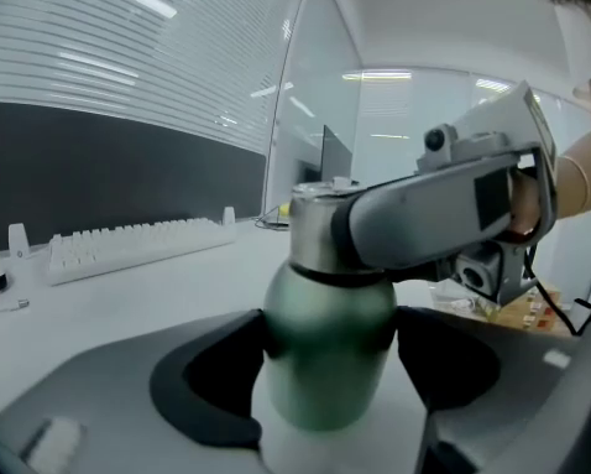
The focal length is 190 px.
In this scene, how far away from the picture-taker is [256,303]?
216 mm

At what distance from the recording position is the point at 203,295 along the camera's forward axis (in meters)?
0.220

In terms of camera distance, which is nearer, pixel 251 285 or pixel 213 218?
pixel 251 285

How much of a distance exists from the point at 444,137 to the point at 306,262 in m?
0.135

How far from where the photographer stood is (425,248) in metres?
0.046

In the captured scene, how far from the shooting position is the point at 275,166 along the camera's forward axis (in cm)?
78.3

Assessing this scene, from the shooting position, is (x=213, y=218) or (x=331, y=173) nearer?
(x=213, y=218)

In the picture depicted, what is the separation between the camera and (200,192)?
491mm

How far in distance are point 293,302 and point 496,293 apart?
0.132m

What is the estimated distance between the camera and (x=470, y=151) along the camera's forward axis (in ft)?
0.257

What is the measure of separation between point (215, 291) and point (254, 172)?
51.1cm

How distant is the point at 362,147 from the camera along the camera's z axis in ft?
5.523

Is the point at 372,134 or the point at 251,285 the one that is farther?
the point at 372,134

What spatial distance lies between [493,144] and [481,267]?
0.078 metres

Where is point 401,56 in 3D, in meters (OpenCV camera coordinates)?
(0.975, -1.809, 1.156)

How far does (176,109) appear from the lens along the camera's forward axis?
0.390 meters

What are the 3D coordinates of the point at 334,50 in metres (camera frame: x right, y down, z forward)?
(0.214, -1.307, 0.917)

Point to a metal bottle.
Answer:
[329,327]
